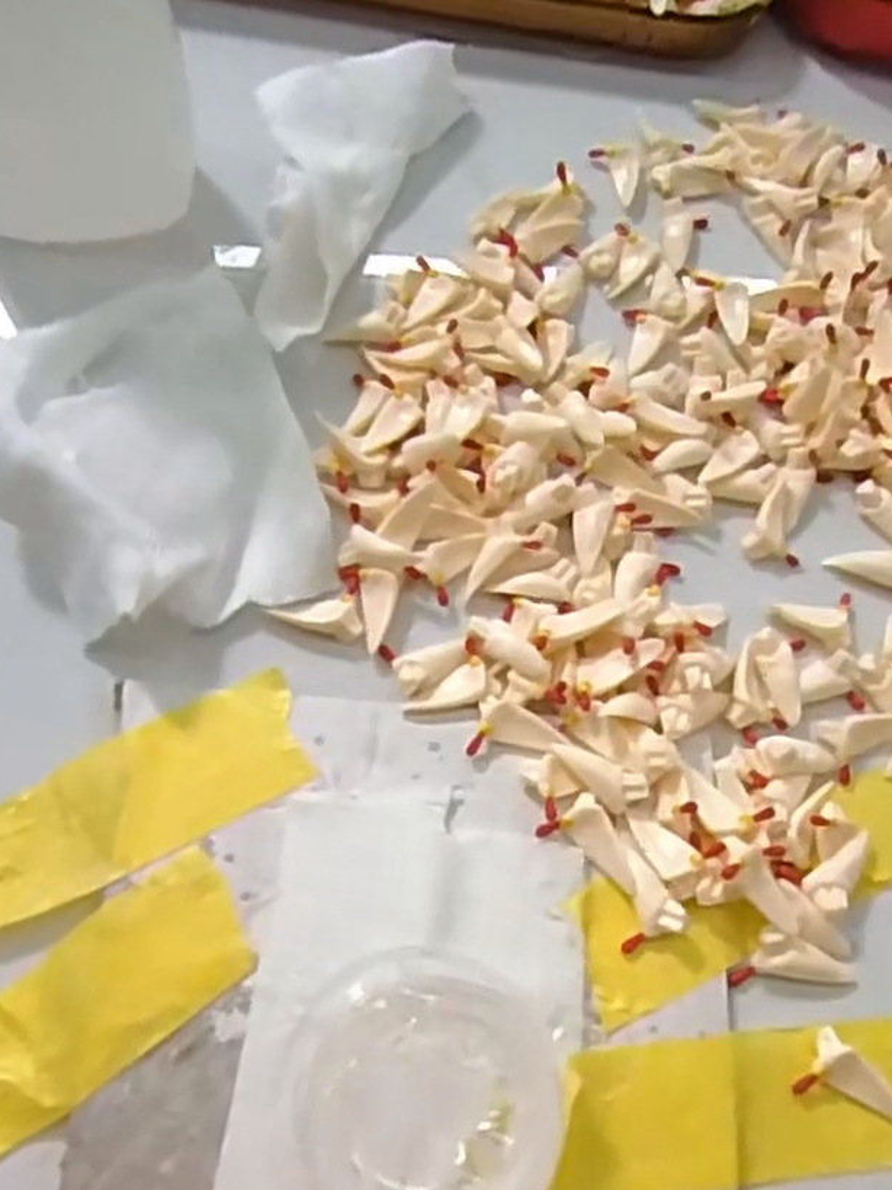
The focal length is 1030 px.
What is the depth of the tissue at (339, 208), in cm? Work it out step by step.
Endpoints: (452, 46), (262, 334)
Physical size ≈ 6.7 cm
Size in pixels = √((452 − 262)² + (334 − 46)²) = 345 px
Depth = focal length × physical size ÷ size in pixels = 1030 × 6.7 ÷ 345 = 20.0 cm
